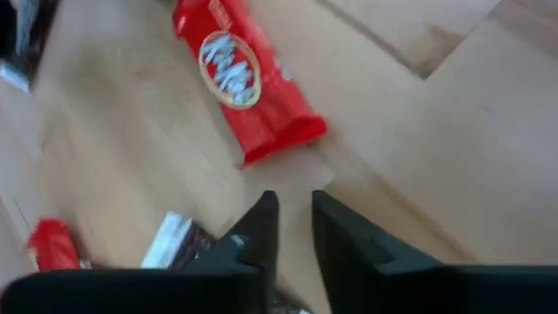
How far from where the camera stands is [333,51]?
115mm

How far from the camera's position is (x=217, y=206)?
0.136 meters

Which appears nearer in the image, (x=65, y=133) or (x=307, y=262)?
(x=307, y=262)

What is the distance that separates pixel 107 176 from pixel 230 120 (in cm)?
9.0

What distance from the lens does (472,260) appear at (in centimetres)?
9.6

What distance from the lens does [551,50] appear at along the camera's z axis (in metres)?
0.089

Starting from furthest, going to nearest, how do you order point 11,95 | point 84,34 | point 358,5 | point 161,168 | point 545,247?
point 11,95 → point 84,34 → point 161,168 → point 358,5 → point 545,247

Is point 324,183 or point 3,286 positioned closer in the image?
point 324,183

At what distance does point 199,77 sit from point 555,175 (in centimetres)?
13.5

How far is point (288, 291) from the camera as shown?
0.121 m

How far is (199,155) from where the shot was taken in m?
0.140

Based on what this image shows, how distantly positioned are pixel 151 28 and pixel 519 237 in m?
0.176

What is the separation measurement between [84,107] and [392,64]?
0.169 meters

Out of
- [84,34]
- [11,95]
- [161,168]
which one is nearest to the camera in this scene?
[161,168]

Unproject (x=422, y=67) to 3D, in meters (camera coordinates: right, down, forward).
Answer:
(0.048, -0.030, 0.103)

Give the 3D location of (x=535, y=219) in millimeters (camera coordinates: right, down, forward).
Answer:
(75, 18, 90)

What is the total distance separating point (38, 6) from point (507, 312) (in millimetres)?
256

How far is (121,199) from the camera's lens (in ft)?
0.529

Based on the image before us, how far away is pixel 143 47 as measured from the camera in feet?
0.513

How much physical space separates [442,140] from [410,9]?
0.046 metres

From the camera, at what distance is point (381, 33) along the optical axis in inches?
4.26

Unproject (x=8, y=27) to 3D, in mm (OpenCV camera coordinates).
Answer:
(-145, -70, 159)

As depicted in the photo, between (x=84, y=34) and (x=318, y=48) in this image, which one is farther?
(x=84, y=34)
